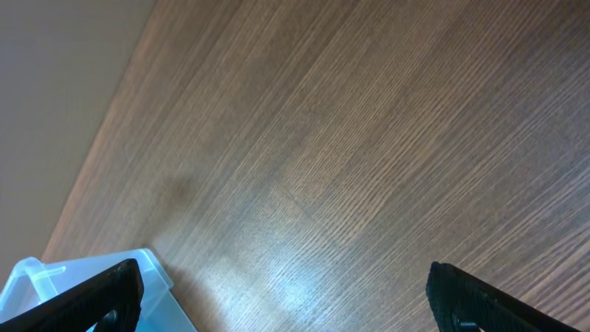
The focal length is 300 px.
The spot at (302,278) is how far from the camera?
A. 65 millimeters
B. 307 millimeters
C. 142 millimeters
B
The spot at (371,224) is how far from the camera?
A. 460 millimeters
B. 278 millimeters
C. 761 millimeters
B
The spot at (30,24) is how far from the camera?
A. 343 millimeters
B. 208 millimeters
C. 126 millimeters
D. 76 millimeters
A
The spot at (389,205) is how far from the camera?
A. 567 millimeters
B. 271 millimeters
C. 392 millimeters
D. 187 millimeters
B
